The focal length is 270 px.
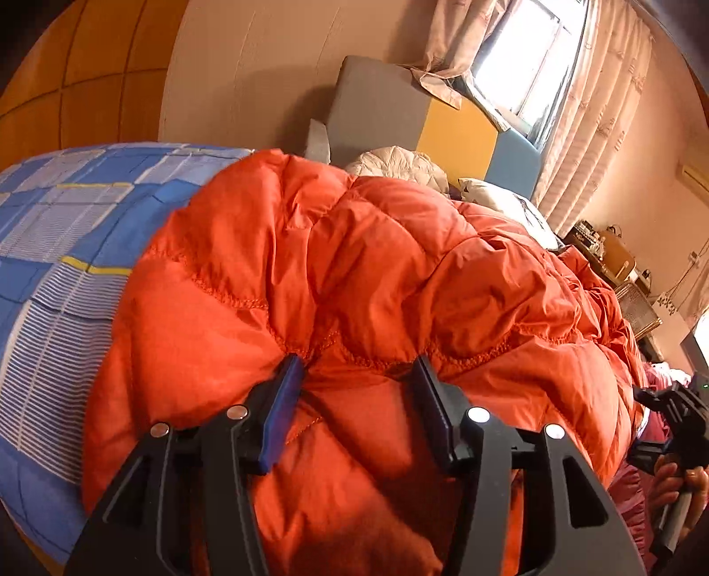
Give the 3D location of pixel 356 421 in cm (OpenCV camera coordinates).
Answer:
(0.1, 4.2, 8.6)

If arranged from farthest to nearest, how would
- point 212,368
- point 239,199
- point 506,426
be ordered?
point 239,199
point 212,368
point 506,426

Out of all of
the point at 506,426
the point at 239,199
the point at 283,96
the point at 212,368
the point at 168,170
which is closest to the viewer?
the point at 506,426

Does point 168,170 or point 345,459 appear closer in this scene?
point 345,459

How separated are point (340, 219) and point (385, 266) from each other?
32 mm

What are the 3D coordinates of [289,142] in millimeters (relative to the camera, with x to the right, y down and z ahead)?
(-319, -764, 1155)

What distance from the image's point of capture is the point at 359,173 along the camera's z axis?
72.4 centimetres

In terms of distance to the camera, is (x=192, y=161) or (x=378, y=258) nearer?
(x=378, y=258)

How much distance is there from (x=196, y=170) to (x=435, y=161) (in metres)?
1.004

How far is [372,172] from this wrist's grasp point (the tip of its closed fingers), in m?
0.748

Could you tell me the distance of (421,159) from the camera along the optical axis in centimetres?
89.4

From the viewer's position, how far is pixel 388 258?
0.116 meters

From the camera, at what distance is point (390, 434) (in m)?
0.081

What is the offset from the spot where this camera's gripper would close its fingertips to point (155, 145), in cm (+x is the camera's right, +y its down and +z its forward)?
(-34.7, -30.0, 19.4)

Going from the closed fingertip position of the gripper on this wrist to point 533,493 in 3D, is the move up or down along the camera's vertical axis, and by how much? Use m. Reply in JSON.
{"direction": "down", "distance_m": 0.018}

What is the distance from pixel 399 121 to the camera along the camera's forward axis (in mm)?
902

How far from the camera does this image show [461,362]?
0.106 metres

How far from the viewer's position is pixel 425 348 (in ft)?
0.361

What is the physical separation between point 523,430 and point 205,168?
15.99 inches

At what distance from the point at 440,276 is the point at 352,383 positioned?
5.9cm

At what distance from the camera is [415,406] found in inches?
3.61

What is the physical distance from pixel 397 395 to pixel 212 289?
84 mm

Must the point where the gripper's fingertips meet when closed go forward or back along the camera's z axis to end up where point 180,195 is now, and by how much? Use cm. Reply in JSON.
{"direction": "forward", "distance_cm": 11.1}

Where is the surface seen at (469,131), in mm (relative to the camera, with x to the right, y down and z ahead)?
(508, -738, 972)

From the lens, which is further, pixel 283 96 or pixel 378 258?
pixel 283 96

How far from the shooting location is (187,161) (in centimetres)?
30.4
